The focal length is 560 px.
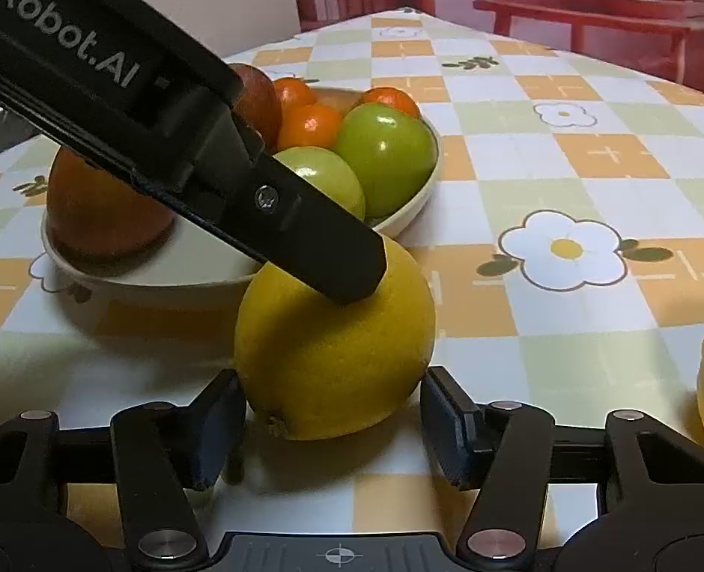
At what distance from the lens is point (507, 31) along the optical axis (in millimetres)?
790

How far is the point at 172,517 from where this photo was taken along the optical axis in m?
0.064

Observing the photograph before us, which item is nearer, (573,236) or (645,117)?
(573,236)

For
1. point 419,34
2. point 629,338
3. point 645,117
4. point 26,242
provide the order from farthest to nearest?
point 419,34 → point 645,117 → point 26,242 → point 629,338

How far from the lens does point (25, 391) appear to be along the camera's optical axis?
191 millimetres

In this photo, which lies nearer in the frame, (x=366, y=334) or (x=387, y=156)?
(x=366, y=334)

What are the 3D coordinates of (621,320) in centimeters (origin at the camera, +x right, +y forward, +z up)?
(10.0, 19.1, -1.4)

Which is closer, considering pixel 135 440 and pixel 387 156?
pixel 135 440

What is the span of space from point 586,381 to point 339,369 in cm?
9.5

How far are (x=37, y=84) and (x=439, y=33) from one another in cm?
51.3

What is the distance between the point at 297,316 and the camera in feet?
0.407

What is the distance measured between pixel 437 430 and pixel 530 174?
19.4 centimetres

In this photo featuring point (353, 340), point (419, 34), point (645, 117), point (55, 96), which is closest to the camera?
point (55, 96)

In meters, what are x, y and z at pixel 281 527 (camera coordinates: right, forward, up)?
(-0.019, 0.144, -0.067)

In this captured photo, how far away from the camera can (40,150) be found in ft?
1.266

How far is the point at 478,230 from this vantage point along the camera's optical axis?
0.796 ft

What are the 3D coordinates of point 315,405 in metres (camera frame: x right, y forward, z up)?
(-0.008, 0.123, -0.027)

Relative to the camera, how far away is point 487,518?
0.212 feet

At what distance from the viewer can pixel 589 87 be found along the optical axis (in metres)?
0.370

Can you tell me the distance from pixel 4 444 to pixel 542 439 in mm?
87

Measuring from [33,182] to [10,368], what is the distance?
0.637ft

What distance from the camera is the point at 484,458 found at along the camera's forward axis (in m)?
0.099

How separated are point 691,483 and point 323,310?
83 mm
